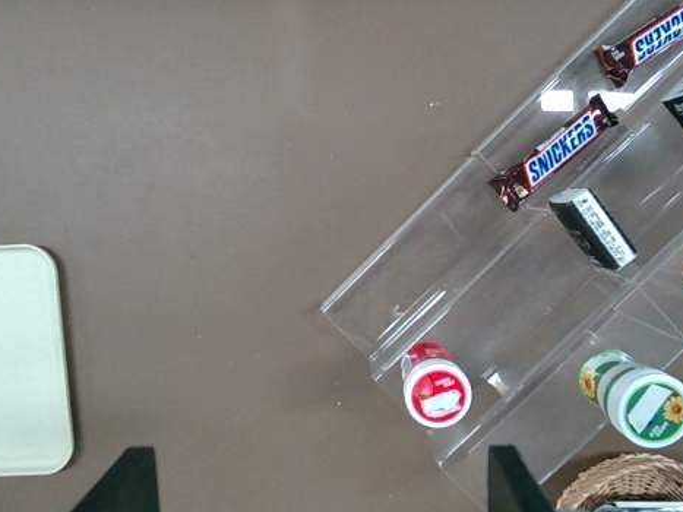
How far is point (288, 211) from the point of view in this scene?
1.986 ft

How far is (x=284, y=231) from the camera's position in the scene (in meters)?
0.607

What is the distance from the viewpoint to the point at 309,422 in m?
0.624

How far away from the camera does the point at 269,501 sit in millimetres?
637

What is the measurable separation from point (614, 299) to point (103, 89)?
0.528 metres

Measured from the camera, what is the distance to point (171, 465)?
65.2 centimetres

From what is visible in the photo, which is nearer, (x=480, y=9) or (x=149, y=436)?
(x=480, y=9)

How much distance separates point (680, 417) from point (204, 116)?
495 millimetres

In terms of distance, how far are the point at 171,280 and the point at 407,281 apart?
0.247m

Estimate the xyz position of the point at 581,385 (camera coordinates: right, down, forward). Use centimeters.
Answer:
(20.1, 10.9, 48.2)

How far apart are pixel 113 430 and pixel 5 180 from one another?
0.285 meters

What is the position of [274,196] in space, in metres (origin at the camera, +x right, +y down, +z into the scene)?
(-0.069, -0.061, 0.604)

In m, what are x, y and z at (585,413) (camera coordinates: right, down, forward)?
(0.226, 0.146, 0.533)

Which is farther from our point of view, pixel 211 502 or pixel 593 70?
pixel 211 502

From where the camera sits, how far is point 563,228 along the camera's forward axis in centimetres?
54.7

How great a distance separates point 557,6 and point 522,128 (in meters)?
0.125

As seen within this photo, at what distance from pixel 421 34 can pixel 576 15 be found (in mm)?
157

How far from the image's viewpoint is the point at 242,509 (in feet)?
2.098

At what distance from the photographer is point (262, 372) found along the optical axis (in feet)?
2.041

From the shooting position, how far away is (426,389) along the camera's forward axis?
439mm
